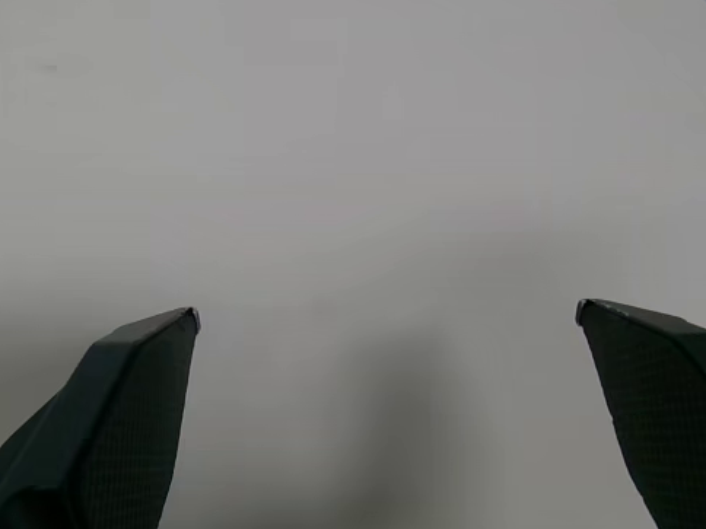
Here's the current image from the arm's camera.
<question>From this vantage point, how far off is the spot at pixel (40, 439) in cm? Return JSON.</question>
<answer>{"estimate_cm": 6}</answer>
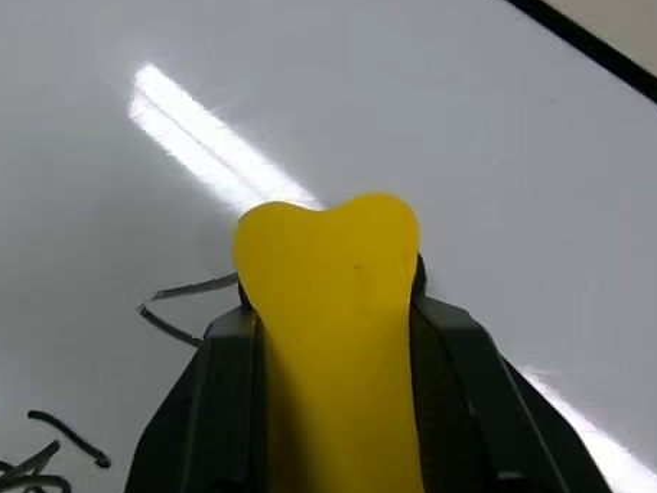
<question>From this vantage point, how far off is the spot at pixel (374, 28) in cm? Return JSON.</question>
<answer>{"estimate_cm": 12}</answer>
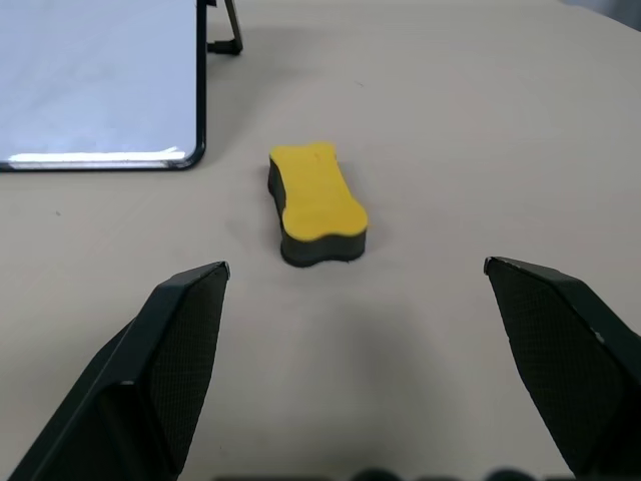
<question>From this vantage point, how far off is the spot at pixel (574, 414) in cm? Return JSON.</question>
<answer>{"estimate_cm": 7}</answer>
